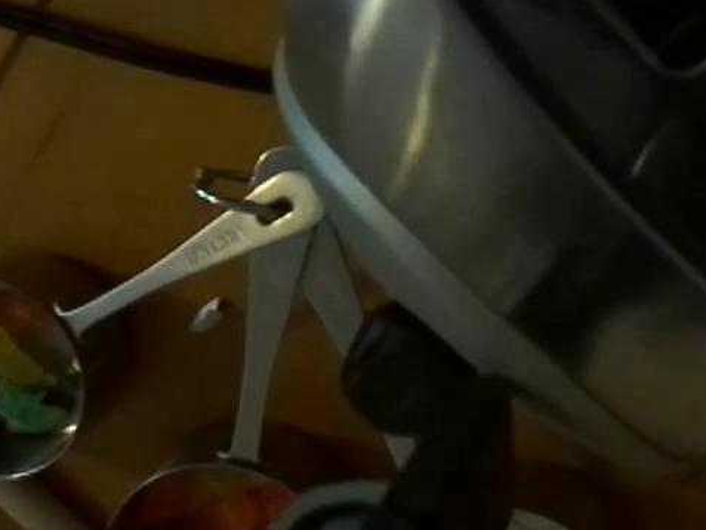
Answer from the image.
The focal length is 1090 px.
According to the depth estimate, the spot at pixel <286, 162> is 28.8 centimeters from the camera.
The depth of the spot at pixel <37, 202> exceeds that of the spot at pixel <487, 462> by 21.2 centimeters.
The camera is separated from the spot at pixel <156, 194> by 33.8 centimeters.
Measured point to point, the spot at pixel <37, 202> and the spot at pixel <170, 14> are 7.1 centimeters apart.
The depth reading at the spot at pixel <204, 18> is 32.0 centimeters.
